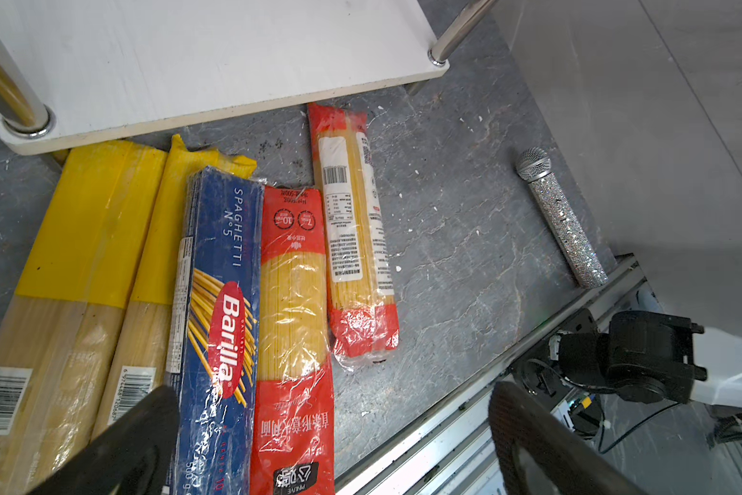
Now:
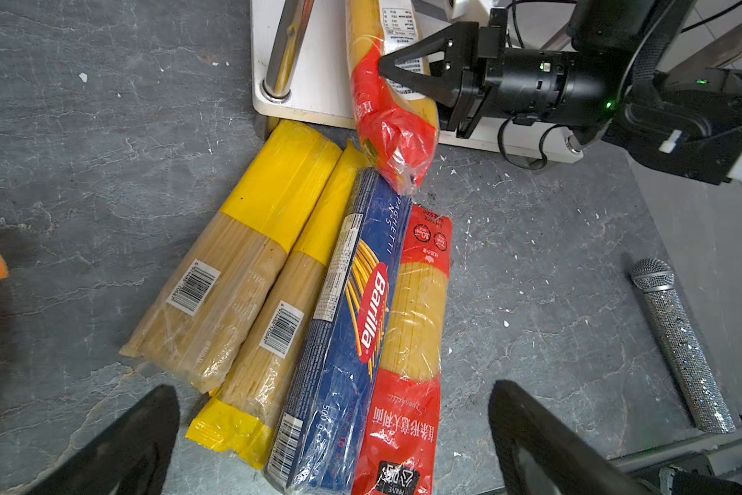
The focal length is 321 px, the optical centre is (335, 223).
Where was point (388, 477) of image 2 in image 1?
[285, 481]
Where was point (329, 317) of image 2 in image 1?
[177, 368]
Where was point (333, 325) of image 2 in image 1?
[181, 377]
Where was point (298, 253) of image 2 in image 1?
[134, 302]
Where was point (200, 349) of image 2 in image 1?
[29, 466]
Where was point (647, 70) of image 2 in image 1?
moved
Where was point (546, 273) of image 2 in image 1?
[433, 200]
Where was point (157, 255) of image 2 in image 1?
out of view
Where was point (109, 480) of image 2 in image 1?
on the gripper
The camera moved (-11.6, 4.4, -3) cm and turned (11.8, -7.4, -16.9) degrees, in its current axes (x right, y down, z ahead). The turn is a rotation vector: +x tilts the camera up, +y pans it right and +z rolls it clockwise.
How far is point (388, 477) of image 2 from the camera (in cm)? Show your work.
In image 1: (285, 481)
Lens distortion: small, but non-square pixels can throw off triangulation
Depth ≈ 25.9 cm
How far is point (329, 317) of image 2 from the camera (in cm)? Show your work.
In image 1: (177, 368)
Lens distortion: small, but non-square pixels can throw off triangulation
Depth ≈ 26.6 cm
